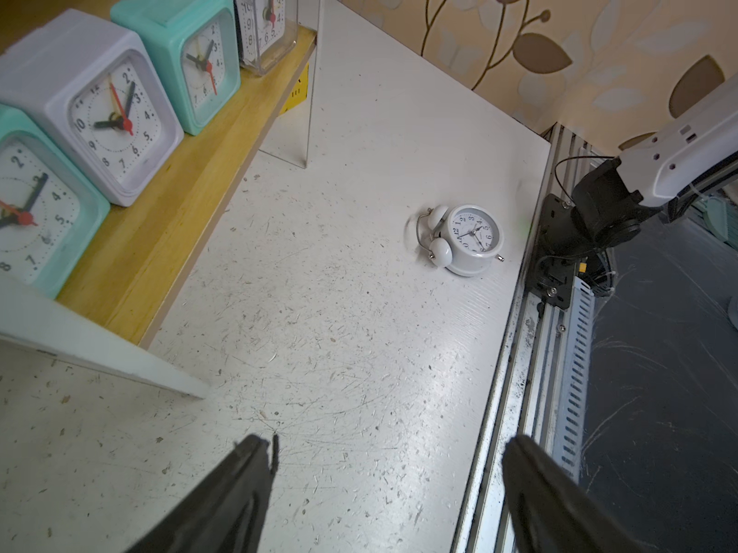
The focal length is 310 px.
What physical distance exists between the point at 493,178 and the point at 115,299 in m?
0.512

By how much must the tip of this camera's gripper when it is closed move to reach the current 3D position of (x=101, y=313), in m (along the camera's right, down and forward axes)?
(-0.136, -0.034, 0.064)

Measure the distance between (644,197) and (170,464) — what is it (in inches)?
20.59

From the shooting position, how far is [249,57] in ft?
0.753

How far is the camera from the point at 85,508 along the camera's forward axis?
0.819 feet

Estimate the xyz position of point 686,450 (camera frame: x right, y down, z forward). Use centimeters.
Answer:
(42.8, 22.1, 38.8)

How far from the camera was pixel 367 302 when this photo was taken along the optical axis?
0.369 meters

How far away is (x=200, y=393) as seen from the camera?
0.904 feet

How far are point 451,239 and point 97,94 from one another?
33.0 centimetres

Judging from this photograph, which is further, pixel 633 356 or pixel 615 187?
pixel 633 356

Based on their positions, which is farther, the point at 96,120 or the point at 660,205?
the point at 660,205

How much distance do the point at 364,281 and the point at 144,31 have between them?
27.1 centimetres

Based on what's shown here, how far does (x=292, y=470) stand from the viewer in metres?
0.288

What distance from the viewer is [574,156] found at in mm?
599

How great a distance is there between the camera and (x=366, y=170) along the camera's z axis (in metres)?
0.447

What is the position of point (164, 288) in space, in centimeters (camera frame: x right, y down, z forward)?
(-10.7, 0.6, 17.0)

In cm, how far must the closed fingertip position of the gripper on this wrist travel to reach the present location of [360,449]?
23.9

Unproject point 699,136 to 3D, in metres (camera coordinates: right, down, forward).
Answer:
(0.311, -0.124, 0.270)

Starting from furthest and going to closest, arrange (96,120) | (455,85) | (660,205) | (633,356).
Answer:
(455,85), (633,356), (660,205), (96,120)

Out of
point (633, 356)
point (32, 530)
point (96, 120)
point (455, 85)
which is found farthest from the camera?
point (455, 85)

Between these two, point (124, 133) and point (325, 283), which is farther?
point (325, 283)

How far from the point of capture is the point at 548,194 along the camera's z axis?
52.8 cm

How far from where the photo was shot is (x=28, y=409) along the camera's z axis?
0.265 meters

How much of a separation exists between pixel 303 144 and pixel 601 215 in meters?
0.393

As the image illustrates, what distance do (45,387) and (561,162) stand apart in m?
0.767

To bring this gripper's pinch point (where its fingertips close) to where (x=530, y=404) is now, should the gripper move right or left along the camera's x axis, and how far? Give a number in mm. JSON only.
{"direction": "right", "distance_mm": 192}

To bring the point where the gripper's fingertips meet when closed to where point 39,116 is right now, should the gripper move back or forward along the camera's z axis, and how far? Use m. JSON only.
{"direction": "forward", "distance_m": 0.034}
